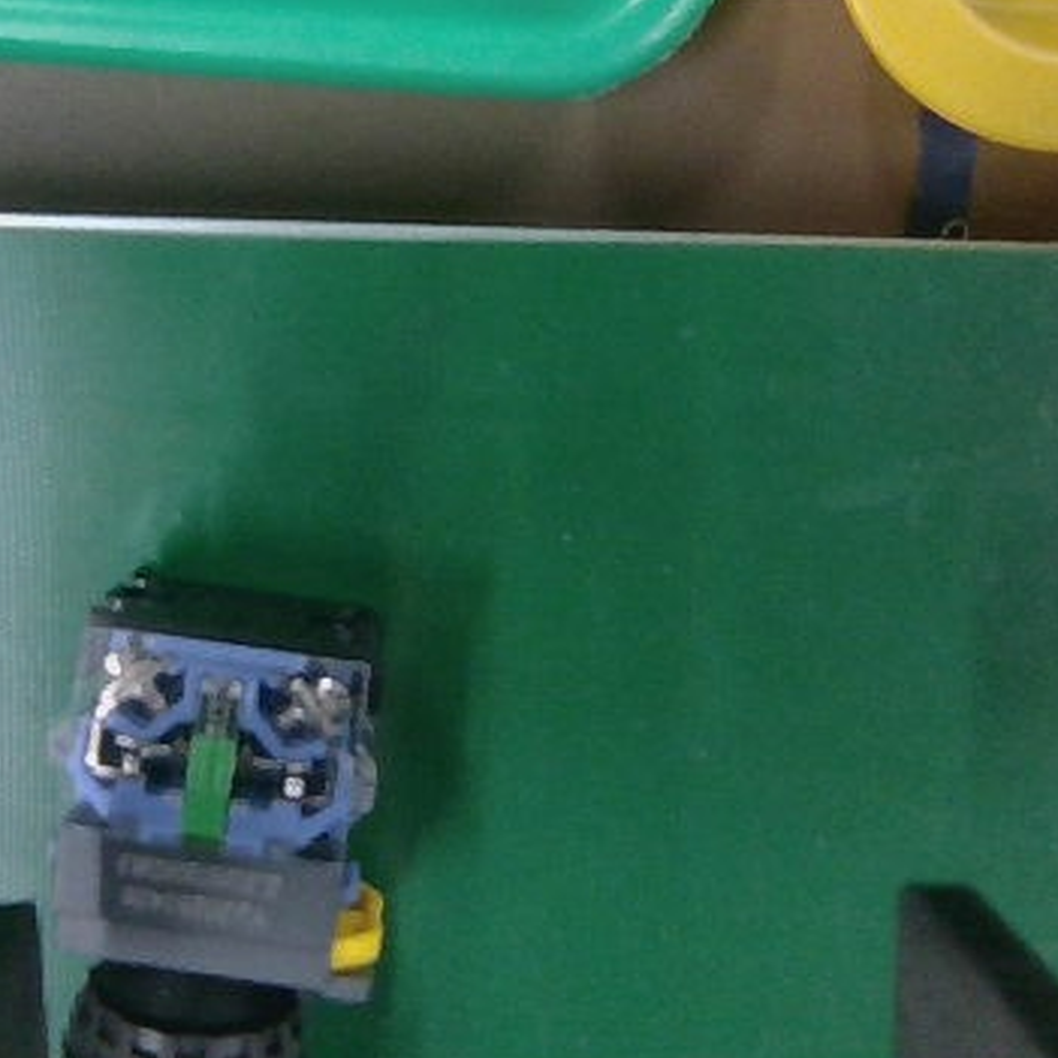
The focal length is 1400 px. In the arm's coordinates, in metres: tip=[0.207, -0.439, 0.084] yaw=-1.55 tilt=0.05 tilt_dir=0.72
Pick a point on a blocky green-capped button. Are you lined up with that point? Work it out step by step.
Blocky green-capped button: at (215, 812)
Where the gripper would land: (453, 853)
Gap right in the image ≈ -0.027 m
Gap up in the image ≈ 0.016 m
Image right, in the arm's axes = (cos(yaw), sin(yaw)) = (cos(-1.55), sin(-1.55)) = (0.021, -1.000)
Image up, in the arm's axes = (-sin(yaw), cos(yaw)) = (1.000, 0.021)
Move = gap right · image right + gap up · image up = -0.027 · (0.021, -1.000) + 0.016 · (1.000, 0.021) = (0.015, 0.027) m
New position = tip + move = (0.207, -0.439) + (0.015, 0.027) = (0.222, -0.412) m
Distance to move = √(0.015² + 0.027²) = 0.031 m
Lined up (within 0.02 m)? 0.031 ≥ 0.02, so no
